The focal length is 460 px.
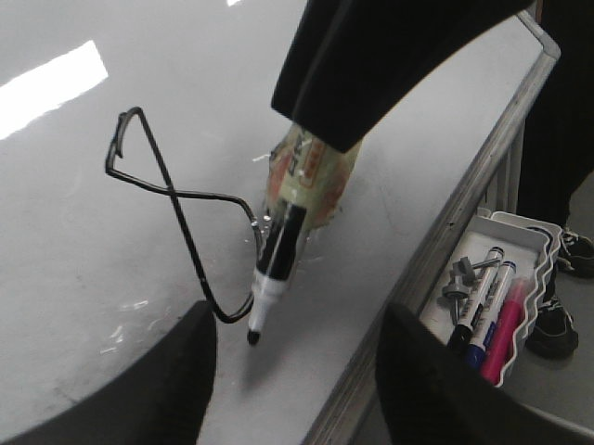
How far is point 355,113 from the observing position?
0.448ft

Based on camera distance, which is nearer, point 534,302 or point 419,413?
point 419,413

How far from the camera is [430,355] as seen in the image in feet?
0.283

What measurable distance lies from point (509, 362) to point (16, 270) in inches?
14.07

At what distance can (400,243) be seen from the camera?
280mm

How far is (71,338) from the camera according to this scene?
0.174 metres

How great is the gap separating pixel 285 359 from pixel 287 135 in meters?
0.109

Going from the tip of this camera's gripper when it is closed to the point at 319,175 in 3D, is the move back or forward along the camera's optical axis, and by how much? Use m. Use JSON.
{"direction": "forward", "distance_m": 0.037}

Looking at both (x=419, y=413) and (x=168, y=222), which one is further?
(x=168, y=222)

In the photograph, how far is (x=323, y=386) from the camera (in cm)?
21.8

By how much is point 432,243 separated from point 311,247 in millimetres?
90

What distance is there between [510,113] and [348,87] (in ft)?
1.081

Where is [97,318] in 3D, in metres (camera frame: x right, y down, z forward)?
(-0.078, 0.045, 0.181)

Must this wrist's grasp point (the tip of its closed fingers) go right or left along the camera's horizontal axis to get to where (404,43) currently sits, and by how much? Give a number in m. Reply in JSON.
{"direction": "right", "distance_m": 0.030}

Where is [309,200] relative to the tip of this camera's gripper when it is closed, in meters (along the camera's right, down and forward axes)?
(0.004, -0.034, 0.039)

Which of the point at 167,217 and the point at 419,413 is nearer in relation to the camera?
the point at 419,413

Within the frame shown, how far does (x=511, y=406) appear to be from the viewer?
0.071 m

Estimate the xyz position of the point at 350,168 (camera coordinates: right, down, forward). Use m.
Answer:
(0.020, -0.013, 0.171)

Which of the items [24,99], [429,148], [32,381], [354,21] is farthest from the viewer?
[429,148]

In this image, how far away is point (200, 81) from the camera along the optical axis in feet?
0.822

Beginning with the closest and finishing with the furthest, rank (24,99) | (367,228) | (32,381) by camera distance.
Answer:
(32,381)
(24,99)
(367,228)

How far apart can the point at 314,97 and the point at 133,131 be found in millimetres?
119

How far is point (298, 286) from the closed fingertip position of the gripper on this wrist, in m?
0.116

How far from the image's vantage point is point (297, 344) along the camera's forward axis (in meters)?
0.220

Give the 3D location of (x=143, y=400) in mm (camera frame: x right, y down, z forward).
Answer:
(-23, 30, 70)

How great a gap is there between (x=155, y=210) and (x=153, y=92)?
0.212 feet

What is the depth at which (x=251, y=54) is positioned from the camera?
27.8cm
